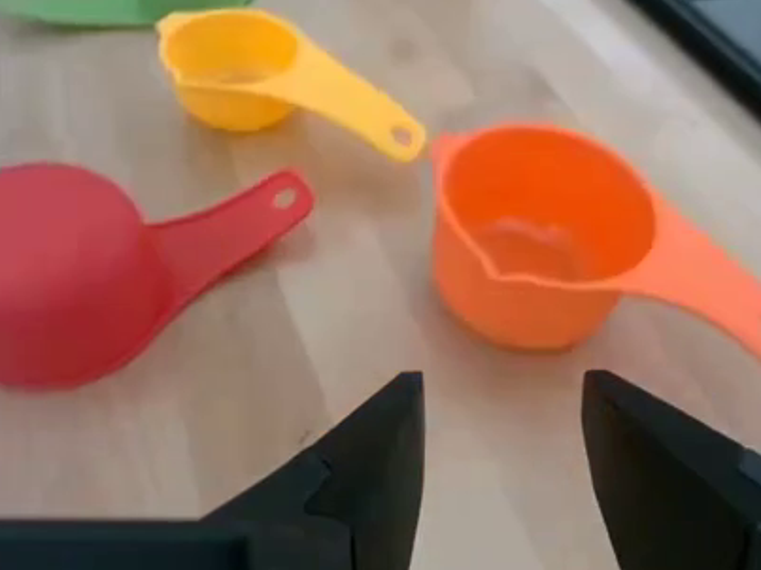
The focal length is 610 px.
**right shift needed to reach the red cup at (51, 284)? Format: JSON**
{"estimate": false}

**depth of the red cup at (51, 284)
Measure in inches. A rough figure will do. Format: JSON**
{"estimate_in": 7}

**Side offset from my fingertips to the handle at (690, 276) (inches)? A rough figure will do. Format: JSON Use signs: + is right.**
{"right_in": 3}

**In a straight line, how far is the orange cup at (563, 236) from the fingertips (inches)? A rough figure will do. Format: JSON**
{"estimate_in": 7}

